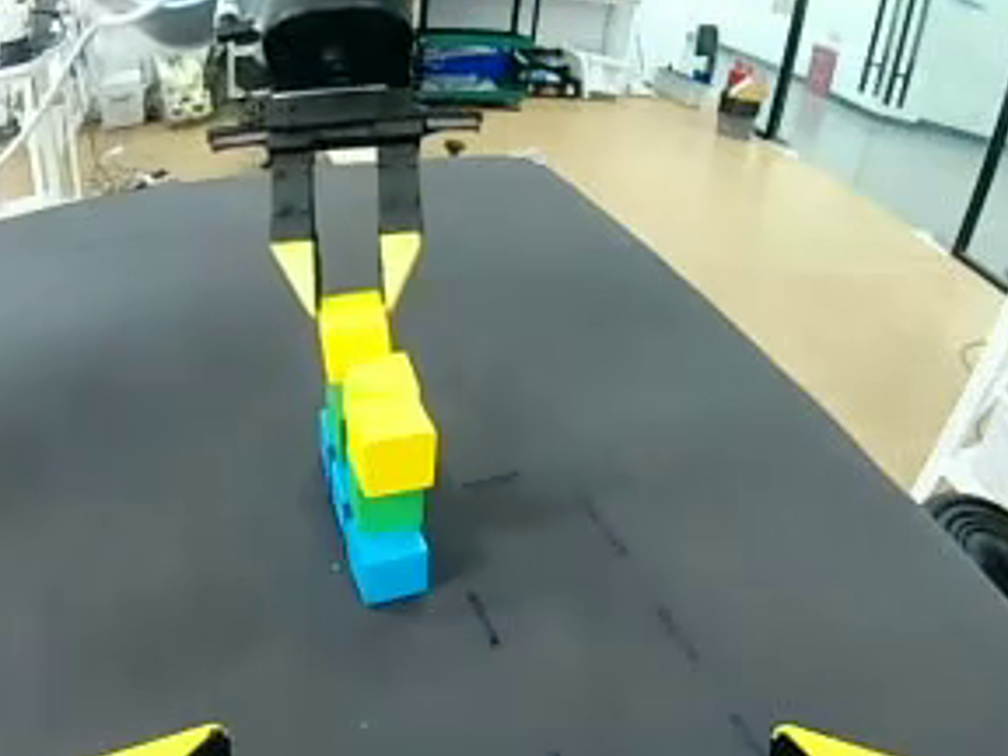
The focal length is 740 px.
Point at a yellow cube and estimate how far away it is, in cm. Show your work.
Pixel: (390, 432)
Opposite edges: (392, 397), (392, 491)
Span in pixels = 491 - 397 = 94 px
Physical span ~ 3.9 cm
Distance = focal length * physical span / span in pixels = 740 * 3.9 / 94 = 30.7 cm
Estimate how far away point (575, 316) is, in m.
0.554
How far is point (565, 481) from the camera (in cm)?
41.5
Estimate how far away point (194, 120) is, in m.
3.319
